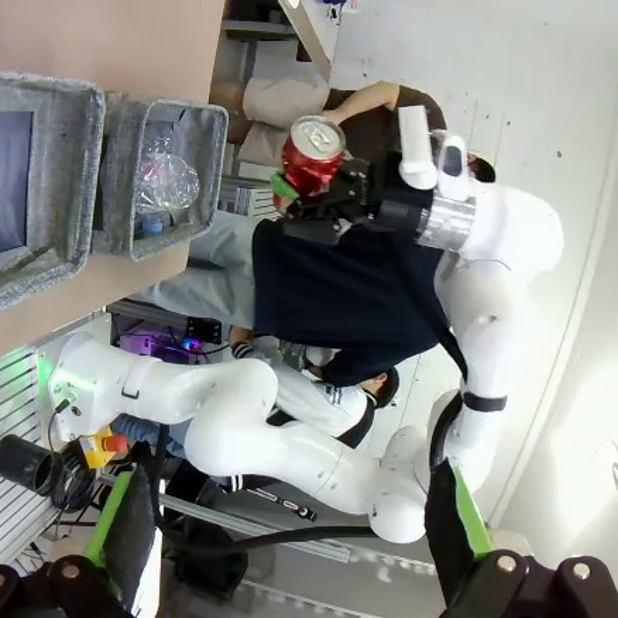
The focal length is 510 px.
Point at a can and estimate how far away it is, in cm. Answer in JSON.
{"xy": [316, 144], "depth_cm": 45.8}
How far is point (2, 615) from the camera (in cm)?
8.7
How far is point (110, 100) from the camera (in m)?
0.588
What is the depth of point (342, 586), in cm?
331.7
